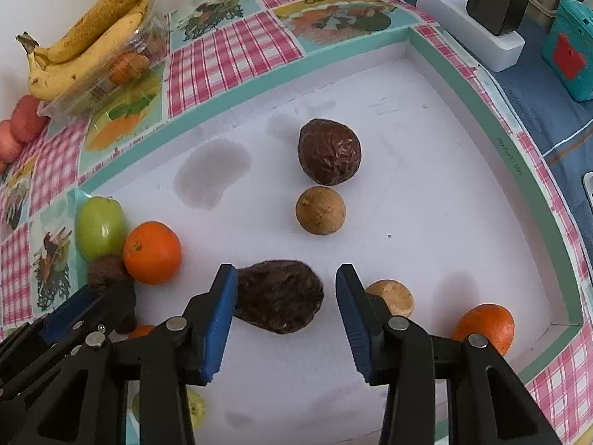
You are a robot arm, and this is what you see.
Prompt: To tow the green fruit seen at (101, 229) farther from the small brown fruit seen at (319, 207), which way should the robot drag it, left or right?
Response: left

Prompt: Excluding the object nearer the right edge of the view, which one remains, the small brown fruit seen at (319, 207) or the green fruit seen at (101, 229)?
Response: the green fruit

